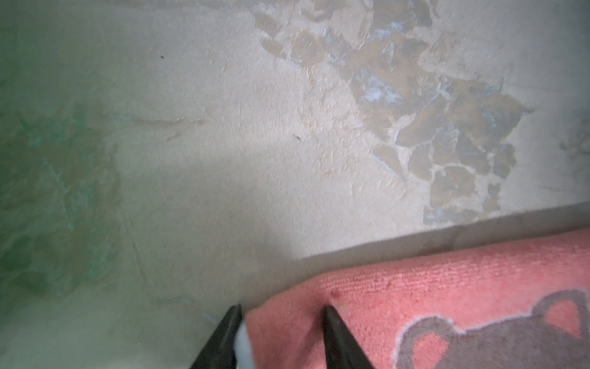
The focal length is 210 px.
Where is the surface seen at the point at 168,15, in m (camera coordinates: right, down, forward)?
(-0.058, -0.078, 0.105)

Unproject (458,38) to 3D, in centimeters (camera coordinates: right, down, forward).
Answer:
(10.4, -7.7, 12.2)

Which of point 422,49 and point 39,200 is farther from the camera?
point 422,49

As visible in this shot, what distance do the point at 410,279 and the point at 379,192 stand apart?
0.041 meters

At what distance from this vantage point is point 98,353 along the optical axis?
0.306ft

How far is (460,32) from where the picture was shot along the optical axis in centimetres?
12.2

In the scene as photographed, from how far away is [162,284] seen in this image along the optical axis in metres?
0.098

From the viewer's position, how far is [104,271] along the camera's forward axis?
0.095 m

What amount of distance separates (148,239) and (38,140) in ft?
0.218

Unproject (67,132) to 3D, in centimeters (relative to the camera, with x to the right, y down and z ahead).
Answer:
(-10.2, -2.0, 9.7)

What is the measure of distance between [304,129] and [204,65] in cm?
6.0

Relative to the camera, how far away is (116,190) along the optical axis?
98 mm

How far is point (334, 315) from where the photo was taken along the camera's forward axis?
0.080 m

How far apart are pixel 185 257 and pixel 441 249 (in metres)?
0.135

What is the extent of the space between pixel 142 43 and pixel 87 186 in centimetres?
7.1

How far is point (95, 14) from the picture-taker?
10.2 cm

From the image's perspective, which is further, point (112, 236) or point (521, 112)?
point (521, 112)

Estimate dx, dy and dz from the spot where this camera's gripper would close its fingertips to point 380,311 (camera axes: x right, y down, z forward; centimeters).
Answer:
(4.6, 0.7, 0.2)

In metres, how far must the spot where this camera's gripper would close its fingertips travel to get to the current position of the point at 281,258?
0.016

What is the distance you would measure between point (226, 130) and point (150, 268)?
0.235 ft

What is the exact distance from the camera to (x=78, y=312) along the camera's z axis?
93 mm

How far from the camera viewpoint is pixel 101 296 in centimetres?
9.5

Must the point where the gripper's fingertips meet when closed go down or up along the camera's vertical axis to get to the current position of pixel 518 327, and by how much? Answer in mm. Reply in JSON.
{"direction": "down", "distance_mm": 20}

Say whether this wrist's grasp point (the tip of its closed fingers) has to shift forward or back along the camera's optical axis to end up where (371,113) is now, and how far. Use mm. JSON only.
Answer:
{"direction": "forward", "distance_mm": 19}
